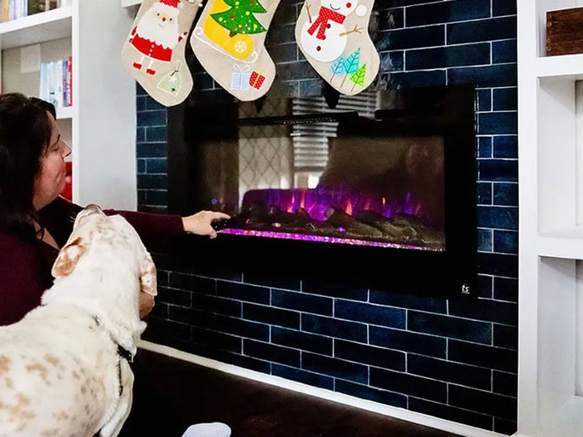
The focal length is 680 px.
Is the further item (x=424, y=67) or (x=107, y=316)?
(x=424, y=67)

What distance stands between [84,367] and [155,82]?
5.17 ft

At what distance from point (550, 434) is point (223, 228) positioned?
1.26m

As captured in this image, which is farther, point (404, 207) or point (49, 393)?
point (404, 207)

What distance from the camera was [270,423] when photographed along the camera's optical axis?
2.20 meters

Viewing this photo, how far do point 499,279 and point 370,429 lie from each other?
0.62m

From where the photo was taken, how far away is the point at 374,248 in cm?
228

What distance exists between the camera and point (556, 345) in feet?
6.66

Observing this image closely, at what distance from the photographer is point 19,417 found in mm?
1111

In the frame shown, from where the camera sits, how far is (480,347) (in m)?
2.10

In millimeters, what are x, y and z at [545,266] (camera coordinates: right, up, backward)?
(705, -134, -1941)

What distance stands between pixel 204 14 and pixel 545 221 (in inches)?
53.6

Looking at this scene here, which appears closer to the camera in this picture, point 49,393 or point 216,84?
point 49,393

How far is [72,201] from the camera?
9.29 feet

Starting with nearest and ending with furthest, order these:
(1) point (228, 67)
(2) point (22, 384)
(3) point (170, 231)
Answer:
(2) point (22, 384) < (3) point (170, 231) < (1) point (228, 67)

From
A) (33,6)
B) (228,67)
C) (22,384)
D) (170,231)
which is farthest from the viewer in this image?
(33,6)

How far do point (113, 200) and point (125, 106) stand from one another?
42cm

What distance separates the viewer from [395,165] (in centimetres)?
226

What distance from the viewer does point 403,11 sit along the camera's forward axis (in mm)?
2228

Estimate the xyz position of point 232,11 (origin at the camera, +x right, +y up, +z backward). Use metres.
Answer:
(-0.21, 0.74, -2.41)

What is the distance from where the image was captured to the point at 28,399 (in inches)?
44.1

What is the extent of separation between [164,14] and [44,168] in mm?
1180

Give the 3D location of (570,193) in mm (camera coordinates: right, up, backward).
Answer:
(828, 75, -2083)
